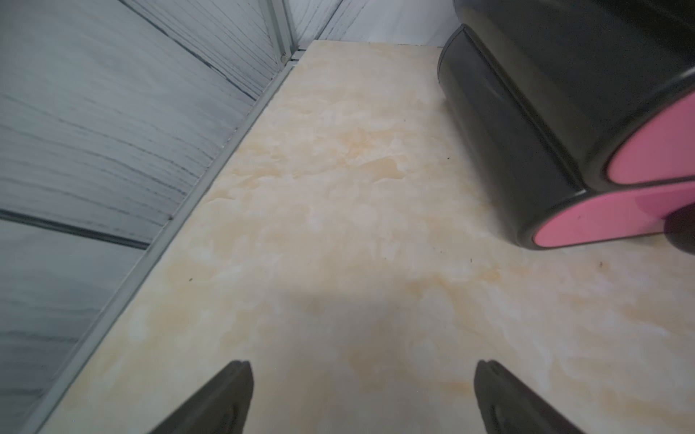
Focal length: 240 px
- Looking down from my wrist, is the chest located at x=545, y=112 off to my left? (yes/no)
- No
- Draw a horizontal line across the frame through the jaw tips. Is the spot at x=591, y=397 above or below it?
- Below
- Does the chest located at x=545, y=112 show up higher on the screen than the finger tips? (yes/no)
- Yes
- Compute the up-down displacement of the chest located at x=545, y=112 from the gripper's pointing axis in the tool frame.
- Up: 3 in
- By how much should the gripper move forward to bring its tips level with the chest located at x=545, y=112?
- 3 in
